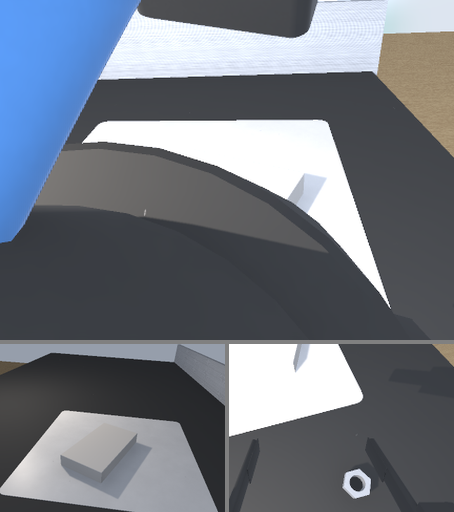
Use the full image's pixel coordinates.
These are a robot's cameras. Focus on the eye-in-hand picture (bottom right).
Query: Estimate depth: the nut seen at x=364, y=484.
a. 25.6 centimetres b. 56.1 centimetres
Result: a.
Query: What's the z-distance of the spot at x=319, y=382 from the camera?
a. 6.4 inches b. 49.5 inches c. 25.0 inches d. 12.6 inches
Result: d.
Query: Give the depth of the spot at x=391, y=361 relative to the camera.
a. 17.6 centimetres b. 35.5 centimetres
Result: b.
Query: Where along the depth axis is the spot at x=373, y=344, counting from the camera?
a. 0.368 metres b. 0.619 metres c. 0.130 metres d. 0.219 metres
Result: a.
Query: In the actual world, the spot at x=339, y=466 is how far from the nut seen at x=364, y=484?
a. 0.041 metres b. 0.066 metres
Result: a.
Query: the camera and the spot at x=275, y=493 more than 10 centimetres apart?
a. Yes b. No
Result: a.
